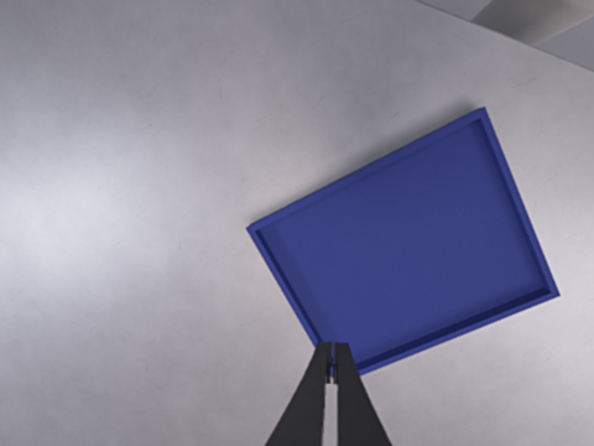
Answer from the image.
Seen from the camera, the point at [389, 35] lies at a depth of 29.0 cm.
The depth of the tray at [410, 248] is 32.8 cm.
In this photo, of the point at [361, 238] and the point at [25, 384], the one closer to the camera is the point at [361, 238].
The estimated depth of the point at [188, 166] from the camera is 34.7 cm.
The point at [541, 133] sits 28.7 cm from the camera.
A string stretched from the point at [188, 166] to the tray at [410, 248] would measure 22.9 cm.
